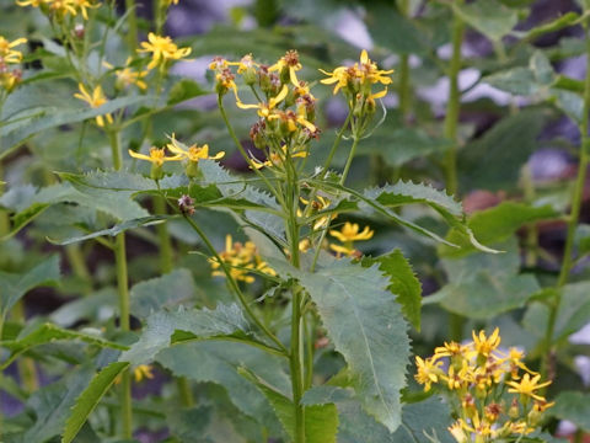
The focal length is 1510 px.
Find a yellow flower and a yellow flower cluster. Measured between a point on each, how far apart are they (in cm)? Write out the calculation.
Yellow flower: pixel (358, 76), depth ≈ 54.3 cm
Yellow flower cluster: pixel (273, 107), depth ≈ 53.1 cm
Gap across the image ≈ 3.3 cm
Depth gap = 54.3 - 53.1 = 1.2 cm
Distance = sqrt(gap across the image^2 + depth gap^2) = sqrt(3.3^2 + 1.2^2) = 3.5 cm
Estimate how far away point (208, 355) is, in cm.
69.6
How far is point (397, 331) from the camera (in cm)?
51.0
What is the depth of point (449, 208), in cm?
52.9
